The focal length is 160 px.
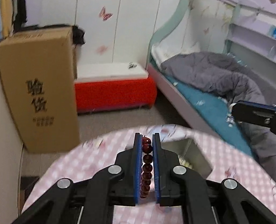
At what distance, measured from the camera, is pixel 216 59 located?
1462 millimetres

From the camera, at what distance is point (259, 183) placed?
0.977 ft

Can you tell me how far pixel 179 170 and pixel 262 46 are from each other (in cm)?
206.5

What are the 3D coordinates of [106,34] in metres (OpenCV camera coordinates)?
(-0.310, -0.718, 1.406)

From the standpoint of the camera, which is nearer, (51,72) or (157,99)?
(51,72)

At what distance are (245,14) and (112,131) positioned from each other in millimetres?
2108

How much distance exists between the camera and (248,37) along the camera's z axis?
60.53 inches

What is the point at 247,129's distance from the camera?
2.627 ft

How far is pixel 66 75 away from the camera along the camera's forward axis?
832mm

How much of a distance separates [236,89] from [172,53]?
0.80 meters

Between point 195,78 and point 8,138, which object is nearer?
point 8,138

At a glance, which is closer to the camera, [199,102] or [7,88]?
[7,88]

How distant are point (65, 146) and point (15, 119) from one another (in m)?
0.41

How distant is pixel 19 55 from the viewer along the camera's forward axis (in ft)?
2.13

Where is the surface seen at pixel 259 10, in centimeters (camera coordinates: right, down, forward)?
(146.2, -119.6, 128.6)

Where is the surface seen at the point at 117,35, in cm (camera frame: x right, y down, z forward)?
(-20.5, -72.9, 144.7)

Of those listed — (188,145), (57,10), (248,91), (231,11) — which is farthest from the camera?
(231,11)

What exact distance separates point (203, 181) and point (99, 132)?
1344 mm

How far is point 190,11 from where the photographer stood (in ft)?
4.86

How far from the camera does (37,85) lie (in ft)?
2.58

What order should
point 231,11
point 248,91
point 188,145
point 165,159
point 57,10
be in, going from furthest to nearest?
point 231,11
point 57,10
point 248,91
point 188,145
point 165,159

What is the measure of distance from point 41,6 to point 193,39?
164.4 cm

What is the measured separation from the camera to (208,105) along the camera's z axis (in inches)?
42.77
